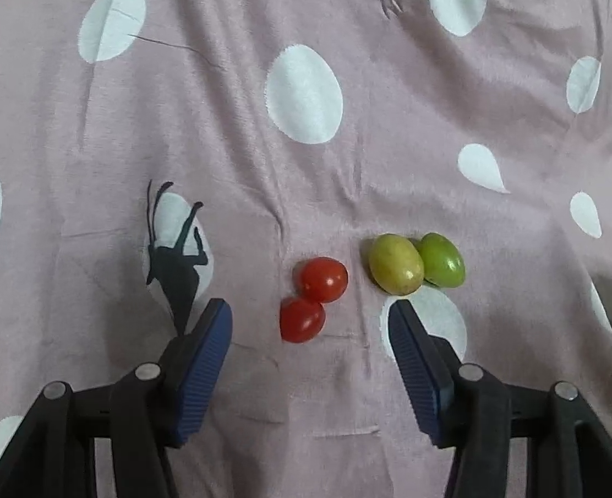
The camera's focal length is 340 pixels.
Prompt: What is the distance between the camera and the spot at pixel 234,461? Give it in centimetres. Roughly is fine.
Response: 13 cm

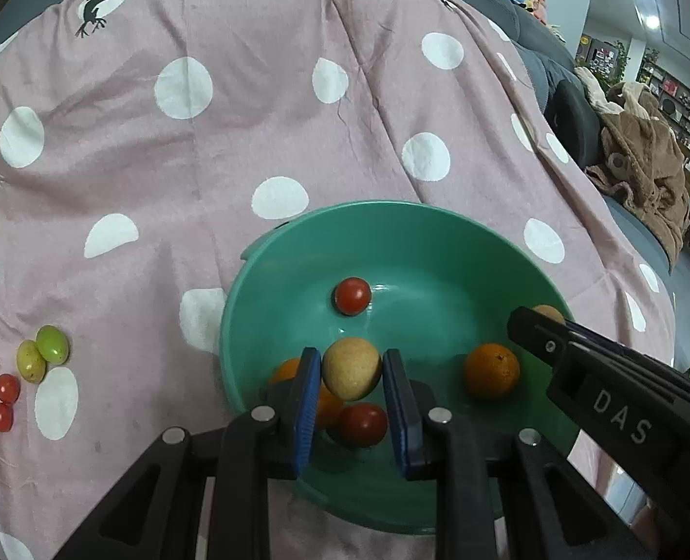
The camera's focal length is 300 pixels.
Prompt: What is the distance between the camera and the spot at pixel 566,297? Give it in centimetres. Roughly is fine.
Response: 28 cm

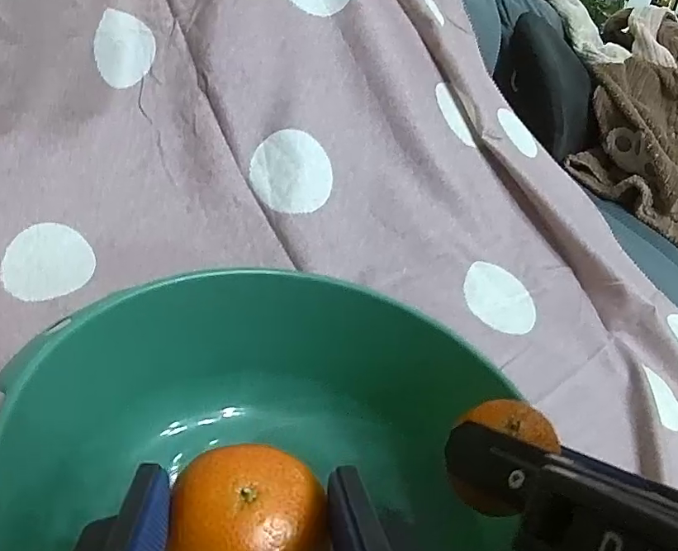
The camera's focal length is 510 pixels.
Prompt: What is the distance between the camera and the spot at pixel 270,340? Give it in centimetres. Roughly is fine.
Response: 23 cm

